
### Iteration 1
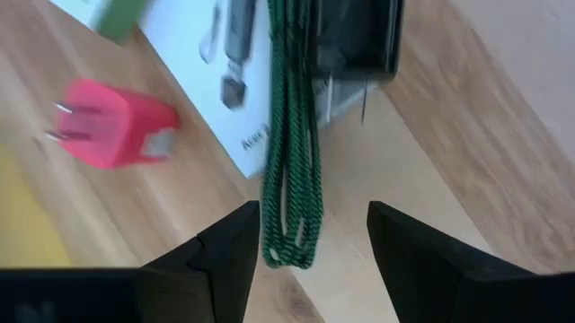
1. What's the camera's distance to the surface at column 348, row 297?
14.7 cm.
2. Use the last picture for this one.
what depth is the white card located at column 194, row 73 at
I'd estimate 13.6 cm.
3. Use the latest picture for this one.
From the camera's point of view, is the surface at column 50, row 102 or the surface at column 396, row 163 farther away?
Farther: the surface at column 50, row 102

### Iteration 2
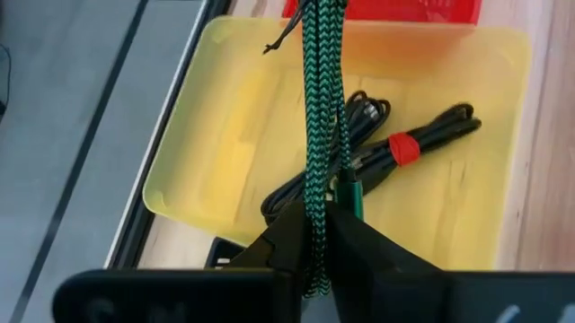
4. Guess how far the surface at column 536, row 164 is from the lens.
Approximately 21.6 cm.
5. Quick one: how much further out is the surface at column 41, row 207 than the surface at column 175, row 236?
By about 138.4 cm.

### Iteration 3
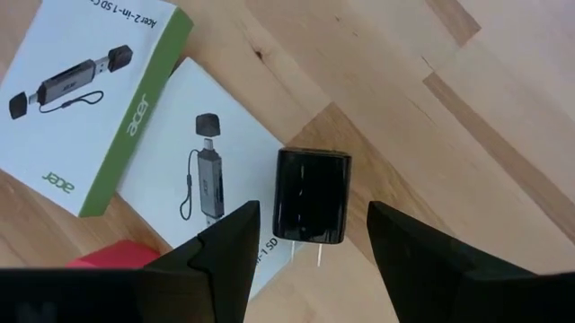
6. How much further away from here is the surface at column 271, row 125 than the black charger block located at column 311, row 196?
4.8 cm farther.
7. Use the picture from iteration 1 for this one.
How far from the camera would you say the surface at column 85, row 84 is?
12.4 cm, roughly.

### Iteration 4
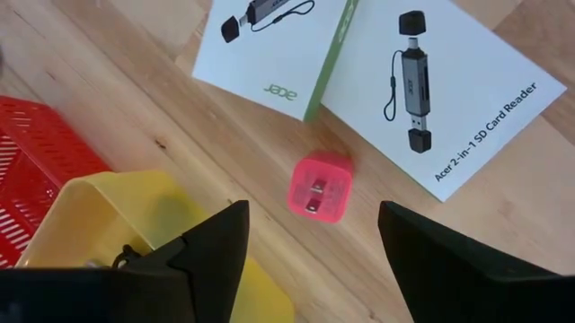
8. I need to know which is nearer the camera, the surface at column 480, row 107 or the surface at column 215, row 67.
The surface at column 480, row 107 is closer.
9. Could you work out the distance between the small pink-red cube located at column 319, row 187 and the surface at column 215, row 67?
roughly 9.7 cm
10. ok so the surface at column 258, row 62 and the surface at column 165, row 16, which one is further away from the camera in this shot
The surface at column 165, row 16.
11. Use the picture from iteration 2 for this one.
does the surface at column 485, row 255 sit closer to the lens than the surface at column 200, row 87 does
yes
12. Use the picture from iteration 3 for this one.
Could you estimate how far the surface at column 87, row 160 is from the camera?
Maybe 14.3 cm.

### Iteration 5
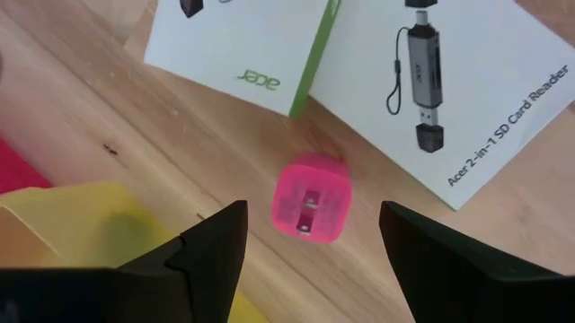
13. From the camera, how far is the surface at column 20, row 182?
18.6 cm or so.
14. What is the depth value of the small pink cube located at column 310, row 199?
About 13.0 cm.
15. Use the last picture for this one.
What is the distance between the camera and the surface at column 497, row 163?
I'd say 13.4 cm.

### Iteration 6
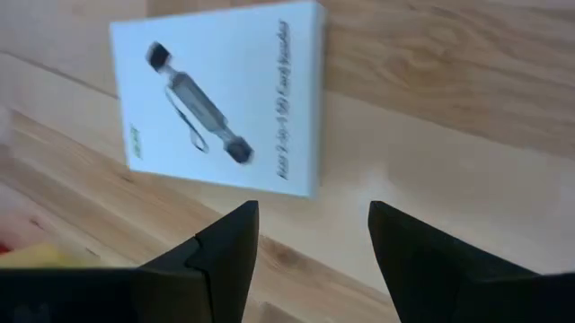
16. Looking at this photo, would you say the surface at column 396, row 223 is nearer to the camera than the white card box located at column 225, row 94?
yes
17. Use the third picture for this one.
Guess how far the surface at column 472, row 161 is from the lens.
Somewhere near 16.2 cm.
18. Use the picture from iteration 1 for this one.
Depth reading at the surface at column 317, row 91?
The depth is 12.5 cm.
